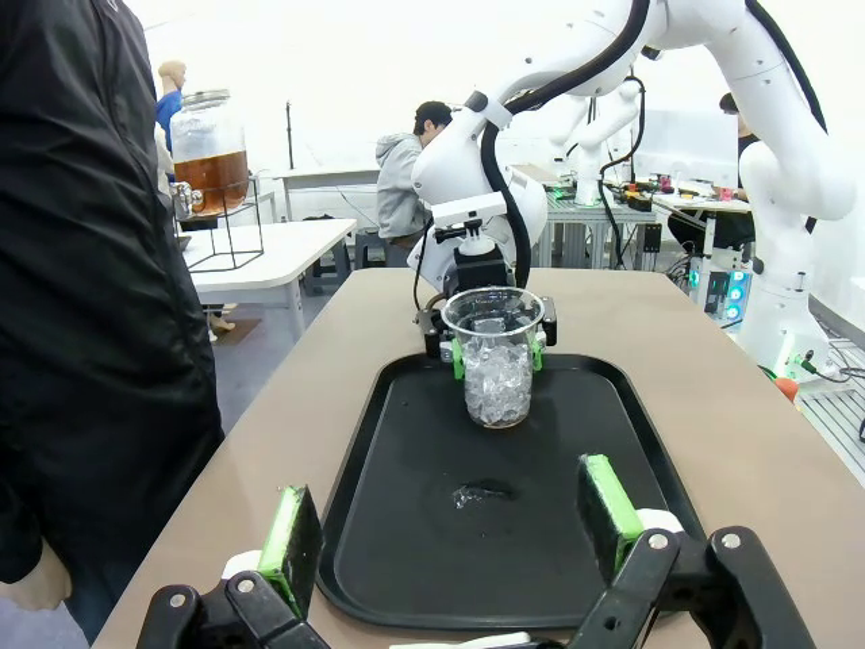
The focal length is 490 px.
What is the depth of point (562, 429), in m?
0.433
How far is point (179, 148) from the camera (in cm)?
84.5
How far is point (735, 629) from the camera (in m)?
0.072
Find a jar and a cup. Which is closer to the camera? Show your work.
Jar: pixel (208, 149), depth ~ 85.6 cm
Cup: pixel (496, 360), depth ~ 40.4 cm
Compare the depths: 40.4 < 85.6
Closer: cup
